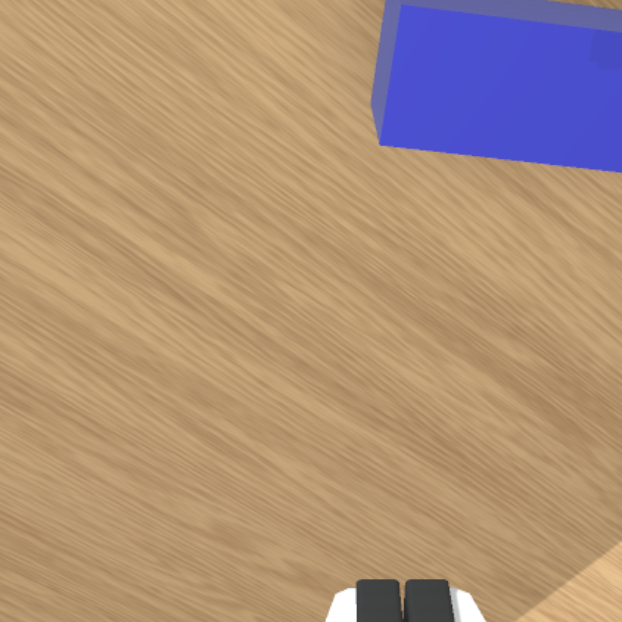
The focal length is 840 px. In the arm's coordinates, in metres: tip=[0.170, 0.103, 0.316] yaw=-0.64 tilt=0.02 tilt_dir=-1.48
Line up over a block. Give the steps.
Block: at (535, 80)
Spot straight below the gripper: (345, 118)
Offset right in the image ≈ 0.057 m
Offset up in the image ≈ 0.025 m
Image right, in the arm's axes = (cos(yaw), sin(yaw)) = (cos(-0.64), sin(-0.64)) = (0.802, -0.597)
Image up, in the arm's axes = (-sin(yaw), cos(yaw)) = (0.597, 0.802)
Move = offset right · image right + offset up · image up = 0.057 · (0.802, -0.597) + 0.025 · (0.597, 0.802) = (0.061, -0.014) m
Target = tip + move = (0.170, 0.103) + (0.061, -0.014) = (0.231, 0.089) m
Distance to move = √(0.061² + (-0.014)²) = 0.063 m
Lined up before moving (within 0.02 m)? 0.063 ≥ 0.02, so no
